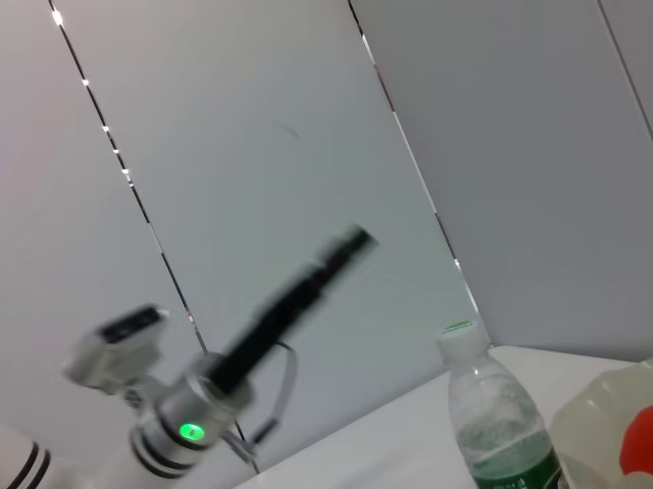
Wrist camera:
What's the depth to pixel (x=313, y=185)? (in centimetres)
The camera is 89.3 centimetres from pixel (x=313, y=185).
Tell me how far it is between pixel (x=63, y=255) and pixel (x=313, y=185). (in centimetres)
That's roughly 34.3 centimetres.
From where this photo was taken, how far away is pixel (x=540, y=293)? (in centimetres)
Depth: 82.0 centimetres.
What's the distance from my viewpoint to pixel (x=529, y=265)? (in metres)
0.815 metres, roughly.
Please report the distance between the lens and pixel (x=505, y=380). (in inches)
16.7 inches.
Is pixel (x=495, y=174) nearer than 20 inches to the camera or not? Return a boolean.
false
